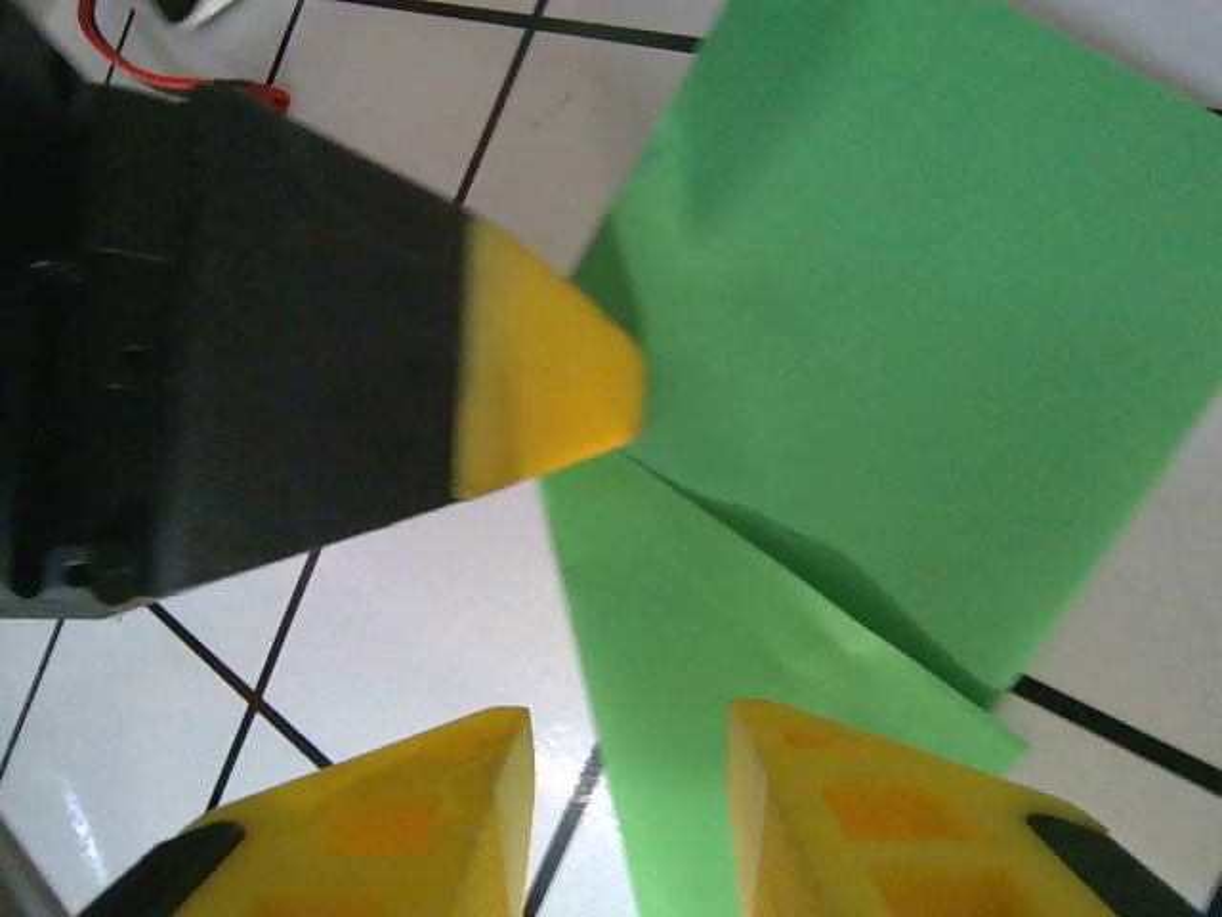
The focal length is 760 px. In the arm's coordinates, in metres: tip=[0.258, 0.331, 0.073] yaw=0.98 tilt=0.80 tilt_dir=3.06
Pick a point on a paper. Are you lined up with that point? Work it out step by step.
Paper: pixel (690, 621)
Going straight down, the gripper lands at: (769, 699)
Gap right in the picture: about -0.016 m
Gap up in the picture: about 0.015 m
Picture right, in the arm's axes = (cos(yaw), sin(yaw)) = (cos(0.98), sin(0.98)) = (0.557, 0.830)
Picture up, in the arm's axes = (-sin(yaw), cos(yaw)) = (-0.830, 0.557)
Move = gap right * picture right + gap up * picture up = -0.016 * (0.557, 0.830) + 0.015 * (-0.830, 0.557) = (-0.021, -0.005) m
New position = tip + move = (0.258, 0.331) + (-0.021, -0.005) = (0.237, 0.326) m
Length of the move = sqrt((-0.021)^2 + (-0.005)^2) = 0.022 m
Lined up (within 0.02 m)? 0.022 >= 0.02, so no
